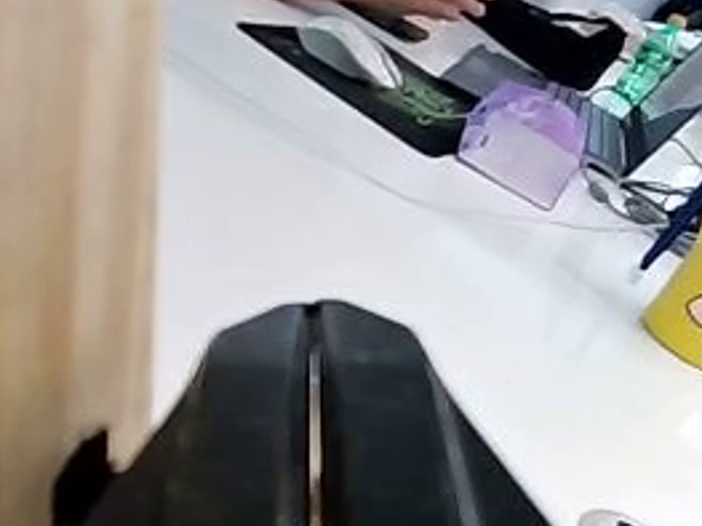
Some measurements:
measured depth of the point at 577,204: 59.8 centimetres
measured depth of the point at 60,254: 7.2 centimetres
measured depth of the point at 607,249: 55.1 centimetres
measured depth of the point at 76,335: 7.7 centimetres
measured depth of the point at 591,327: 44.4 centimetres
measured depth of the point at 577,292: 47.4 centimetres
